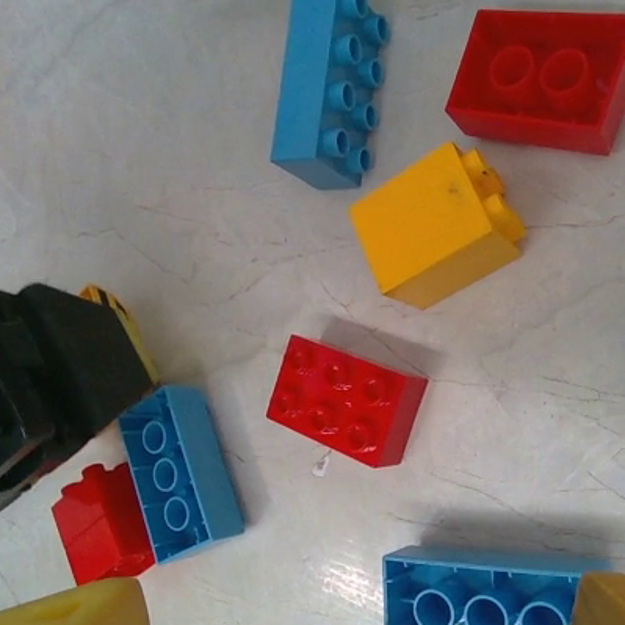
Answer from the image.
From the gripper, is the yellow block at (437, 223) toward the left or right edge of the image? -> right
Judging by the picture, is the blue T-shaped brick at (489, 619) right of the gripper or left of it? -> right
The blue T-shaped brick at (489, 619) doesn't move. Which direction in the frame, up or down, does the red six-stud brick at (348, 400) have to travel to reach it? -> down
